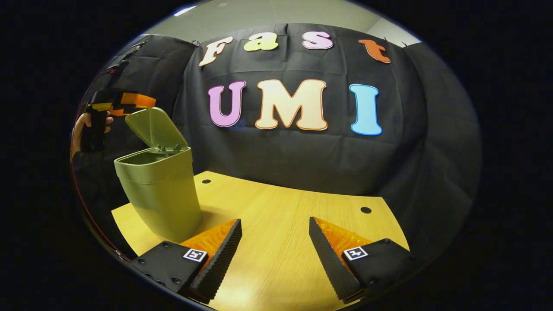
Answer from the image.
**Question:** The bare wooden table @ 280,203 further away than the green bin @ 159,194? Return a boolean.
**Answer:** true

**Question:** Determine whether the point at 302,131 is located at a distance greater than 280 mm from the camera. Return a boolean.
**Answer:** true

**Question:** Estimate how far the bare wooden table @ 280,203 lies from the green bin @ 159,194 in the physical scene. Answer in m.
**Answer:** 0.480 m

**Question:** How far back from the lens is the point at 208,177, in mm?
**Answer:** 833 mm

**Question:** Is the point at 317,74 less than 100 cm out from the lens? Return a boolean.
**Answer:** true

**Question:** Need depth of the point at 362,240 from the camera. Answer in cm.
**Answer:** 8.4 cm

